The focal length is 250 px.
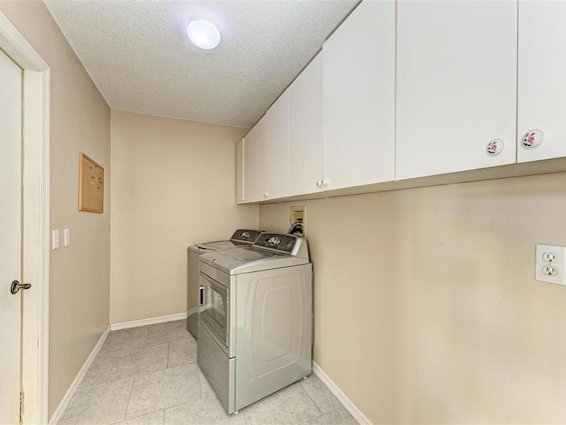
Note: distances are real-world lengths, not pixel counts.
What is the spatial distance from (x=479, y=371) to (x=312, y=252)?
49.8 inches

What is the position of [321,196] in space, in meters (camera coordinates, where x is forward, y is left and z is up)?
(1.91, -0.30, 0.12)

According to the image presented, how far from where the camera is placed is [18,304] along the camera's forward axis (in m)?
1.33

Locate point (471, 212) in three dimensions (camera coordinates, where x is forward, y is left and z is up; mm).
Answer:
(1042, -783, 0)

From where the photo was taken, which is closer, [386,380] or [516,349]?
[516,349]

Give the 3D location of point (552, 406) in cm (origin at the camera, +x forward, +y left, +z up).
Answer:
(81, -87, -63)

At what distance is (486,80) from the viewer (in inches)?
28.4

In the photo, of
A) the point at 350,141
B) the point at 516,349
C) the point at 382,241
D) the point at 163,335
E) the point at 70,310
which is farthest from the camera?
the point at 163,335

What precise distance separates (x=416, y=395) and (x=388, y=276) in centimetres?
58

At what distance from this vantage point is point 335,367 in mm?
1845

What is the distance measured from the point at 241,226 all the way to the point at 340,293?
6.40ft

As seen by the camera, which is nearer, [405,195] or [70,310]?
[405,195]

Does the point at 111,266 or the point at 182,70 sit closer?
the point at 182,70

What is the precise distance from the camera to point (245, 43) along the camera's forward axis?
1.70m

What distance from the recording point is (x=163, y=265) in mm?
3043

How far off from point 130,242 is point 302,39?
272 cm

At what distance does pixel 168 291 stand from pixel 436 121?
319 cm

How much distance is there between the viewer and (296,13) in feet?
4.73

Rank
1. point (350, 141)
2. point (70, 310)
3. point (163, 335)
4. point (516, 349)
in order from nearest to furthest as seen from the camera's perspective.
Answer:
point (516, 349) < point (350, 141) < point (70, 310) < point (163, 335)

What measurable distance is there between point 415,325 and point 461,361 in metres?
0.23

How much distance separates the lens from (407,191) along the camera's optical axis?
1328 millimetres

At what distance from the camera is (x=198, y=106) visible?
272 cm

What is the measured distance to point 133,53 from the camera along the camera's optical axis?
182 cm
